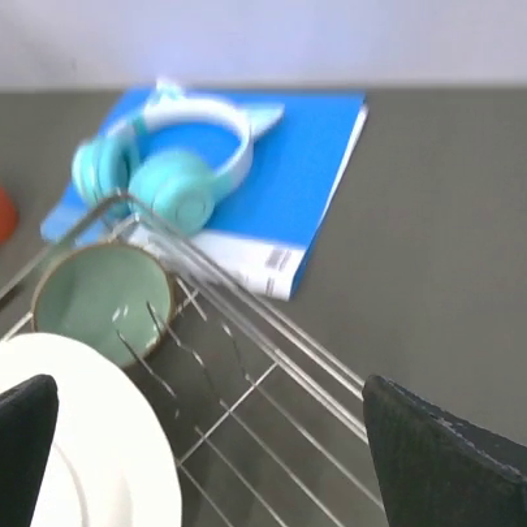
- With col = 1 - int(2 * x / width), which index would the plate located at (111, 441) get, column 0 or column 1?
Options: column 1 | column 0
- column 1
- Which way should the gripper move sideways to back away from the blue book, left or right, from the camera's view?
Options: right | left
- left
